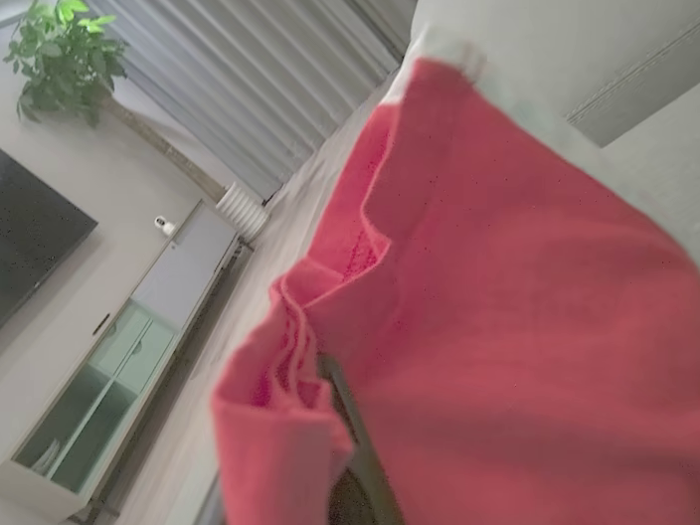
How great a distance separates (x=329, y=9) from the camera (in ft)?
11.499

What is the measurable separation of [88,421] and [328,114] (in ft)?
9.149

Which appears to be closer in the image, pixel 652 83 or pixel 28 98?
pixel 652 83

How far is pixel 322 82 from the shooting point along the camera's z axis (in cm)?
376.9

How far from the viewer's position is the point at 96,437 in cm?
198.4

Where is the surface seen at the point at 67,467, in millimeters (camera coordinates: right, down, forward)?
(-1160, 835, 1807)

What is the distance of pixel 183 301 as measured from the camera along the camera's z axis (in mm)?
2659

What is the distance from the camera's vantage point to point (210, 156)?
13.512ft

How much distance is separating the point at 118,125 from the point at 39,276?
1574 mm

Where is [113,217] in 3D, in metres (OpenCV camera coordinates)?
(-1.522, -0.298, 3.087)

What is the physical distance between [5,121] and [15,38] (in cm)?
53.1

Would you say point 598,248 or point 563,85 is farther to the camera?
point 563,85

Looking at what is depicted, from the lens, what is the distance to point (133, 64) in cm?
388.3

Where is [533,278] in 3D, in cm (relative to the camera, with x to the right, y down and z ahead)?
(5.1, 0.5, 14.5)

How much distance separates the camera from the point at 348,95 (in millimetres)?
3799

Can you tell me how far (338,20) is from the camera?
3.538m

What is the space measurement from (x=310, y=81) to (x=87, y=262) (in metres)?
2.072

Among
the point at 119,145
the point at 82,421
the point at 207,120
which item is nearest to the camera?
the point at 82,421

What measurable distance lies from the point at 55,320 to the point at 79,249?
0.517 m

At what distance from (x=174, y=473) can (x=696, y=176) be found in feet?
5.925

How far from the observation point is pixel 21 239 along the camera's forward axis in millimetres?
2447

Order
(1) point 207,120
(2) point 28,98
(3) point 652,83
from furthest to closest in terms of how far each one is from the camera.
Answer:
1. (1) point 207,120
2. (2) point 28,98
3. (3) point 652,83

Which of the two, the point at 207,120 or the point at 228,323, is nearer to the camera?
the point at 228,323
